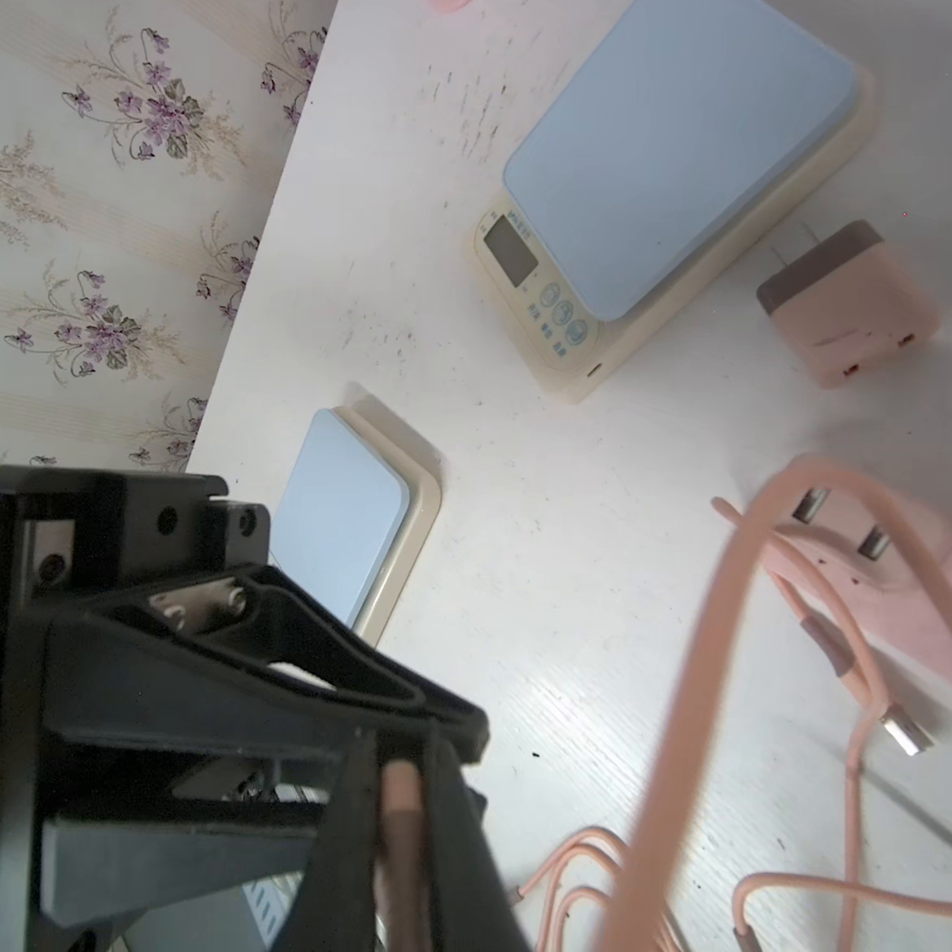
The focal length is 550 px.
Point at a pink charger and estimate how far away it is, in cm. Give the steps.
Location: (844, 307)
Opposite edges: (808, 250), (882, 358)
Span in the image = √((882 - 808)² + (358 - 250)²) = 131 px
True span ≈ 4.7 cm
Depth = focal length · true span / span in the image = 550 · 4.7 / 131 = 19.7 cm
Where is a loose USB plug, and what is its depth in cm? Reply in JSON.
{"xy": [905, 734], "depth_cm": 19.7}
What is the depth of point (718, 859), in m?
0.233
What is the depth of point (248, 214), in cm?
66.2
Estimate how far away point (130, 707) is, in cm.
10.1
